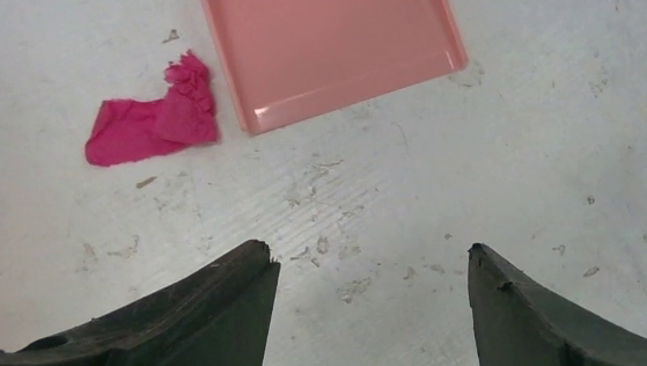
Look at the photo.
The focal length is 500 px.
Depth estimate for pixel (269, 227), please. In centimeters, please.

It's about 30.7 cm away.

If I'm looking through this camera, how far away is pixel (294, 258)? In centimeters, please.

About 30.4 cm.

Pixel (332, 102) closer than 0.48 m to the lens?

yep

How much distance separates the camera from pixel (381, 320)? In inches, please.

11.6 in or so.

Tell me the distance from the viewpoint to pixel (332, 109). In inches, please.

Approximately 12.4 in.

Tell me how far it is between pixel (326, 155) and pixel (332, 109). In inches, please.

Close to 1.2 in.

